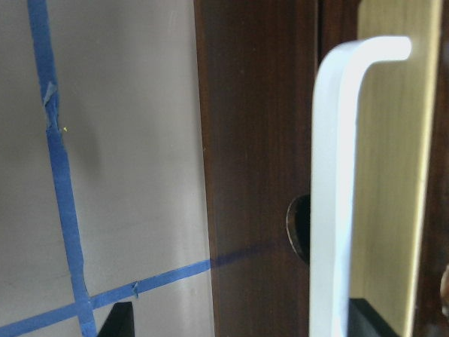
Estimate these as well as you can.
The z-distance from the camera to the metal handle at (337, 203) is 11.6 cm.
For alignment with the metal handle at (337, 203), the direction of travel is right.
